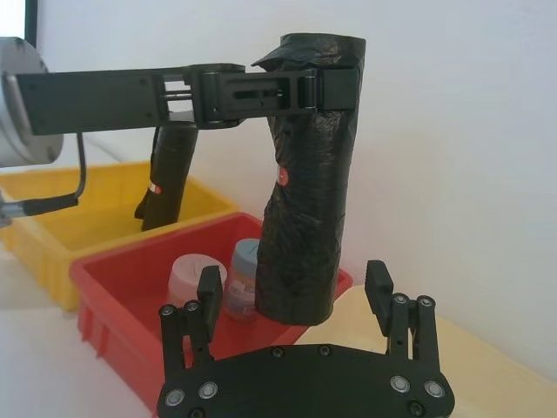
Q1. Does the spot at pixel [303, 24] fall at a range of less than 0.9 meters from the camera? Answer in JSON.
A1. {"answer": true}

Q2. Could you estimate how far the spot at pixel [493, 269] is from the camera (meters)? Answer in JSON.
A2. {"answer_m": 0.351}

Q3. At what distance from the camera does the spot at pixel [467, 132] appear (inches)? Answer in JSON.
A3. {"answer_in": 13.3}

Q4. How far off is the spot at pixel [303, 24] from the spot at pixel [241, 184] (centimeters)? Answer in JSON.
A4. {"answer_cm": 23.0}

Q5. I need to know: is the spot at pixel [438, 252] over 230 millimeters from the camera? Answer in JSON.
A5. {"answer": true}

